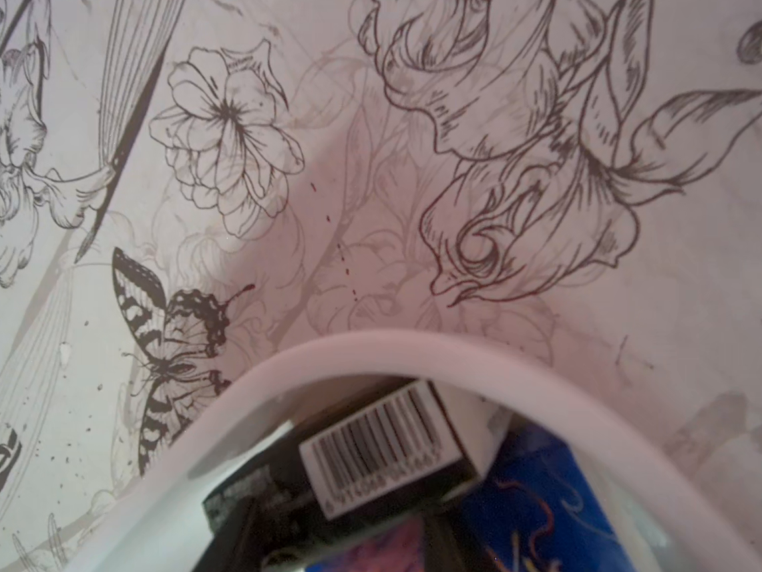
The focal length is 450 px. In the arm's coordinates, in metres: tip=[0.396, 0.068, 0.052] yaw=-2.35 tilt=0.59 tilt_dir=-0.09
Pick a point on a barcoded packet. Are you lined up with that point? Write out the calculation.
Barcoded packet: at (379, 449)
Going straight down, the gripper lands at: (345, 522)
Error right in the image ≈ 0.009 m
Error up in the image ≈ 0.017 m
Image right, in the arm's axes = (cos(yaw), sin(yaw)) = (cos(-2.35), sin(-2.35)) = (-0.703, -0.711)
Image up, in the arm's axes = (-sin(yaw), cos(yaw)) = (0.711, -0.703)
Move = error right × image right + error up × image up = 0.009 × (-0.703, -0.711) + 0.017 × (0.711, -0.703) = (0.006, -0.018) m
Target = tip + move = (0.396, 0.068) + (0.006, -0.018) = (0.402, 0.050) m
Distance to move = √(0.006² + (-0.018)²) = 0.019 m
Lined up (within 0.02 m)? 0.019 < 0.02, so yes
